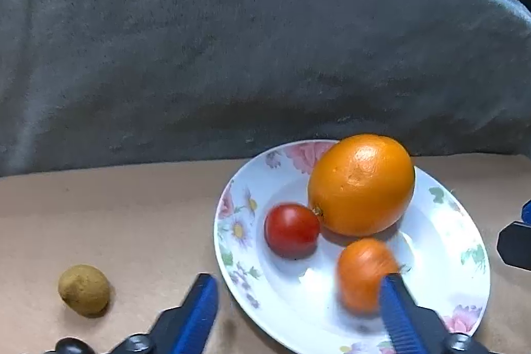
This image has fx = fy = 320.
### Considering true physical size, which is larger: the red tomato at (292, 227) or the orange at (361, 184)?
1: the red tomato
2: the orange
2

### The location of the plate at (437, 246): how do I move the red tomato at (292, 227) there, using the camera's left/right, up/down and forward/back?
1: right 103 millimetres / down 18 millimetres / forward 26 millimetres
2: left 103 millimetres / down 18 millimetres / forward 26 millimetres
1

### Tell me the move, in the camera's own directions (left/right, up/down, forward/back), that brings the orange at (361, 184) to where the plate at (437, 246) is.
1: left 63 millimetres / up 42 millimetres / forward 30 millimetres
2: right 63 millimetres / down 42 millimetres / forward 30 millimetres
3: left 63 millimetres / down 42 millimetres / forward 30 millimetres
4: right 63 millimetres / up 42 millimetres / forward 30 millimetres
2

